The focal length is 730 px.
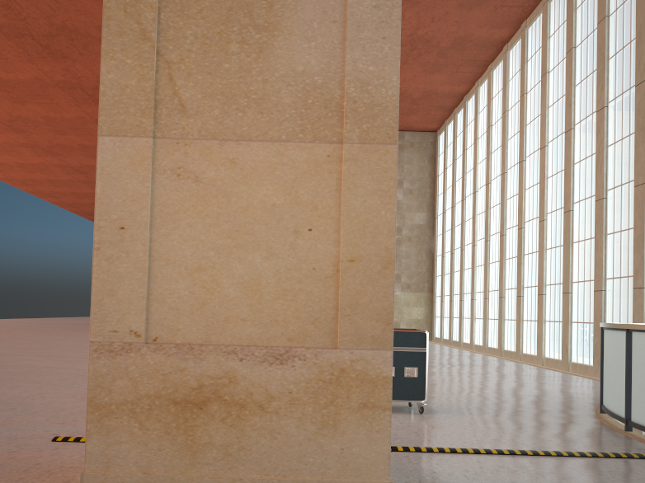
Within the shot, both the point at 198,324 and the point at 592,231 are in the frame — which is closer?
the point at 198,324

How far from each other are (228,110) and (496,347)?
37.1 metres

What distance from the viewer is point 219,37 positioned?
24.6ft

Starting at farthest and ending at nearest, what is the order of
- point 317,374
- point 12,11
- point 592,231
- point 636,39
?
point 12,11
point 592,231
point 636,39
point 317,374

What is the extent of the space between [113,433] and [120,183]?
2.50 meters

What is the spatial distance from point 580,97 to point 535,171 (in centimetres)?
591

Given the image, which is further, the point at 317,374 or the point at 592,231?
the point at 592,231

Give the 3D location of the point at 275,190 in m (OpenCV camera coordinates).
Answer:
(-0.47, -0.51, 7.38)

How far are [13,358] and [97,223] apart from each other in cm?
1823

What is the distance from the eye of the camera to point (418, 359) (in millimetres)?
13359

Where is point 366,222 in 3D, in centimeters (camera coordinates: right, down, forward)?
(44, -19, 735)

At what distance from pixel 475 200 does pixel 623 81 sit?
2111 centimetres

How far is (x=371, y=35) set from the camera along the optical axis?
754 centimetres

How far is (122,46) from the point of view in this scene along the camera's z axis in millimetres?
7430

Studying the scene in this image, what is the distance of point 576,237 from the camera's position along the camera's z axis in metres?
31.1

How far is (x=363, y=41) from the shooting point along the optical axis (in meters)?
7.53

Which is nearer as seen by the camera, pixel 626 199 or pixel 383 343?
pixel 383 343

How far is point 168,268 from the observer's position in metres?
7.26

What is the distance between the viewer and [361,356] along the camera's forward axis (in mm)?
7224

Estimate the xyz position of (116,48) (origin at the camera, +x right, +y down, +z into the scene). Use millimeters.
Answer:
(-2083, -1953, 7427)

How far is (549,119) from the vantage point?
115 ft

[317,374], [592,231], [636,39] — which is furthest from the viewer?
[592,231]

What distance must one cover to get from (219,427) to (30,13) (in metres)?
38.0
